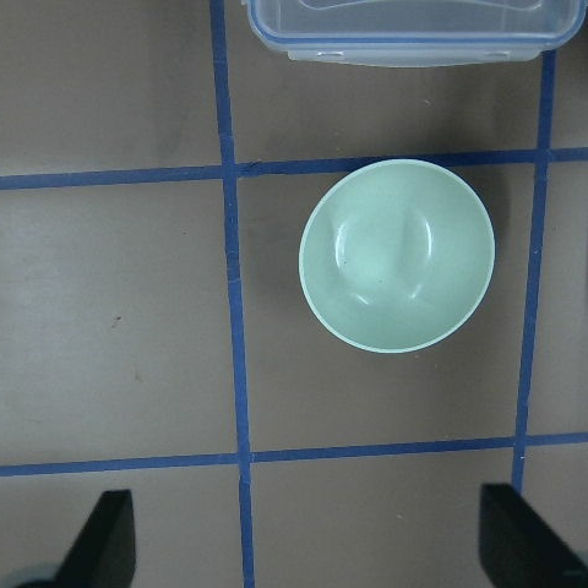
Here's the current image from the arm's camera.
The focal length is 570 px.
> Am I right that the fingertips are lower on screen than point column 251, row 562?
No
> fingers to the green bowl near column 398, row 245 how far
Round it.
Roughly 12 in
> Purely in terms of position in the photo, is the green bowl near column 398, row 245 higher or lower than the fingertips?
Higher
